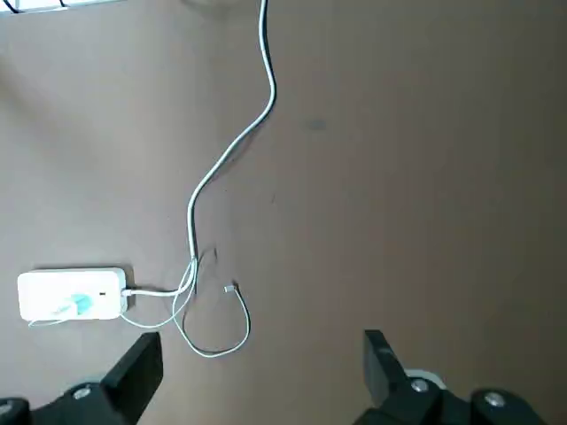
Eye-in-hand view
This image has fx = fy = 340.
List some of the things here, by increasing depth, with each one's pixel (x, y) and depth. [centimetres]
white power strip: [84, 293]; 60.7 cm
white cable: [72, 305]; 60.9 cm
white cable: [190, 278]; 63.1 cm

